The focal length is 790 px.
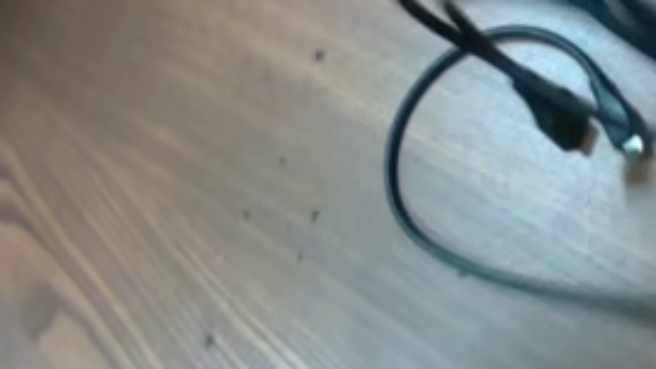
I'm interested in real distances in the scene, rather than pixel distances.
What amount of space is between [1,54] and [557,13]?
56.7 cm

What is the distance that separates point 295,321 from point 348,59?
15.9cm

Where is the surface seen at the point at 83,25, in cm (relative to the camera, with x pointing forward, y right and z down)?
(69.9, -19.6, -13.0)

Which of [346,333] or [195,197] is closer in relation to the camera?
[346,333]

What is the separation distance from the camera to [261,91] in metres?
0.528

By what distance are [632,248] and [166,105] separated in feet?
1.207

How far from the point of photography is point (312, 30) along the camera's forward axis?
511 mm

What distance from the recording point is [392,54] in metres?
0.461

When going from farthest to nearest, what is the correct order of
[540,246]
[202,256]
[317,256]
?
[202,256] > [317,256] > [540,246]

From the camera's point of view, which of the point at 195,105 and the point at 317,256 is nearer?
the point at 317,256

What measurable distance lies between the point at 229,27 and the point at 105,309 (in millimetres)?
215

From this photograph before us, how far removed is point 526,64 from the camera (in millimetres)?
397

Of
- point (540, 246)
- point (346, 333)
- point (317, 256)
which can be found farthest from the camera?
point (317, 256)

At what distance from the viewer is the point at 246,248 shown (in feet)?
1.643

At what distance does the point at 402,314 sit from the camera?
16.15 inches

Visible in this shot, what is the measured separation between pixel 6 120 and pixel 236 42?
0.290 metres

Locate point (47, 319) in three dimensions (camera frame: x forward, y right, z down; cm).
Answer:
(62.8, -20.5, 10.2)

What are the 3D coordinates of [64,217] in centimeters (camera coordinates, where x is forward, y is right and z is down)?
(64.6, -19.8, 2.6)

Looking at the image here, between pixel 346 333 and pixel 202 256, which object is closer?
pixel 346 333

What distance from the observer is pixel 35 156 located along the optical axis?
2.286 ft

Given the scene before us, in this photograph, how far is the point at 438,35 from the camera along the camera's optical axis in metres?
0.441

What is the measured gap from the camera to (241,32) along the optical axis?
1.827 feet

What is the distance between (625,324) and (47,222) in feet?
1.574
